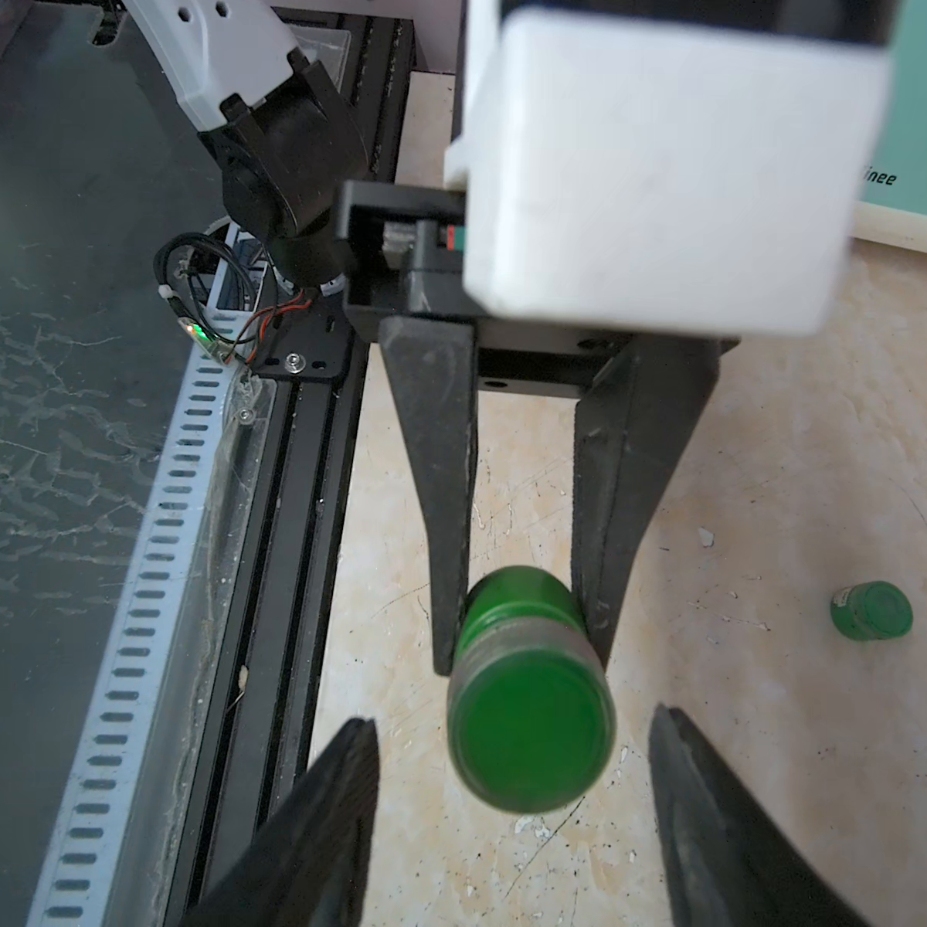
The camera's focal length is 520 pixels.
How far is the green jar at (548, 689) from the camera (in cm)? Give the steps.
True size ≈ 3.2 cm
Endpoints: (449, 689), (608, 689)
Size in pixels = 608 - 449 = 159 px
Depth = focal length × true size / size in pixels = 520 × 3.2 / 159 = 10.5 cm
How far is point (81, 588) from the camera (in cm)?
33.7
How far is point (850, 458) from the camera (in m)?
0.408
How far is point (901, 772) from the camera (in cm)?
33.0
